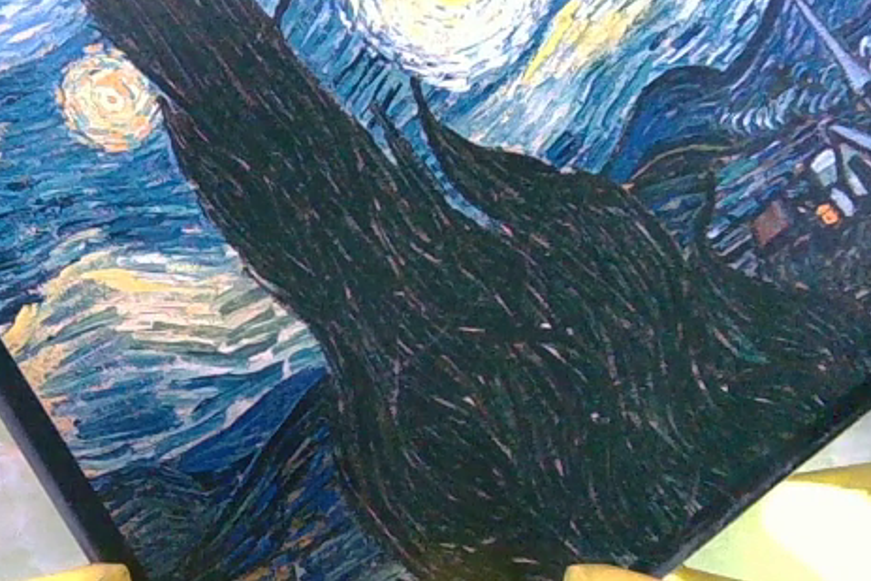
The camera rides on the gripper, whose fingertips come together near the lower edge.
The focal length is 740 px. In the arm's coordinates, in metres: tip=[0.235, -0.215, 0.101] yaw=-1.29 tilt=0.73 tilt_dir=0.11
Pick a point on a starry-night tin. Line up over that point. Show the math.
Starry-night tin: at (450, 288)
Spot straight below the gripper: (341, 552)
Error right in the image ~ 0.016 m
Error up in the image ~ 0.036 m
Image right, in the arm's axes = (cos(yaw), sin(yaw)) = (cos(-1.29), sin(-1.29)) = (0.277, -0.961)
Image up, in the arm's axes = (-sin(yaw), cos(yaw)) = (0.961, 0.277)
Move = error right * image right + error up * image up = 0.016 * (0.277, -0.961) + 0.036 * (0.961, 0.277) = (0.039, -0.005) m
Goal = tip + move = (0.235, -0.215) + (0.039, -0.005) = (0.274, -0.220) m
Length of the move = sqrt(0.039**2 + (-0.005)**2) = 0.039 m
Lined up before the move (within 0.02 m)? 0.039 >= 0.02, so no
